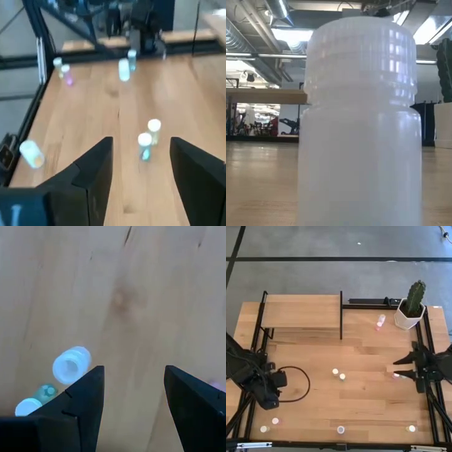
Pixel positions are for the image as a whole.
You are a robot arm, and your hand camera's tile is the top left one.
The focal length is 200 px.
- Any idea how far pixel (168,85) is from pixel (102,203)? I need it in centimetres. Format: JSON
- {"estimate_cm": 56.8}
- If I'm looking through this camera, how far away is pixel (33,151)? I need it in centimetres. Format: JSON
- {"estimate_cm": 42.7}
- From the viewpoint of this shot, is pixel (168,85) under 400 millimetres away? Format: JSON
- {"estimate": false}
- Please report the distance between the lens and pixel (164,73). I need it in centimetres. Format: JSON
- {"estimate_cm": 65.6}
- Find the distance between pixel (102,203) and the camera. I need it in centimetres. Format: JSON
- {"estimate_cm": 7.8}
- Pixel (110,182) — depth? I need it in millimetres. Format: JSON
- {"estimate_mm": 91}
